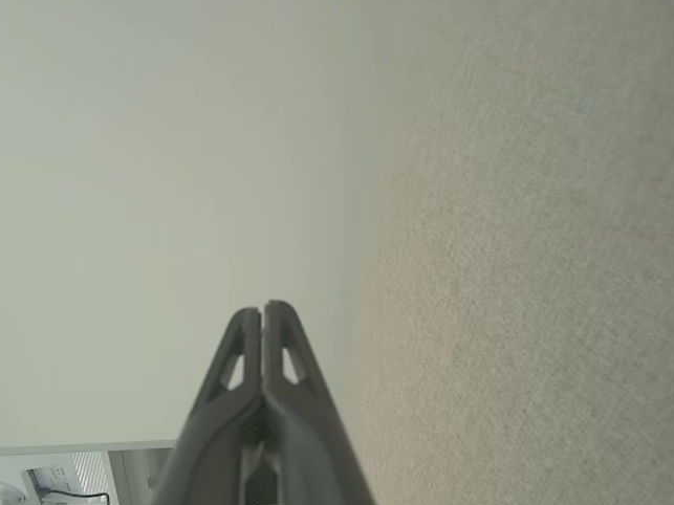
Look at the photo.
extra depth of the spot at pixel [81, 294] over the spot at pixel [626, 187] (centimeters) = 56.9
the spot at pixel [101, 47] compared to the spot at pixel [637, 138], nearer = spot at pixel [637, 138]
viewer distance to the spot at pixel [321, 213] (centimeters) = 74.8
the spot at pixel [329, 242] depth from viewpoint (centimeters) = 78.3
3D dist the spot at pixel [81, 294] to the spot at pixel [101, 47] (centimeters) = 36.4
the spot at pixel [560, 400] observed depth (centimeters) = 20.0
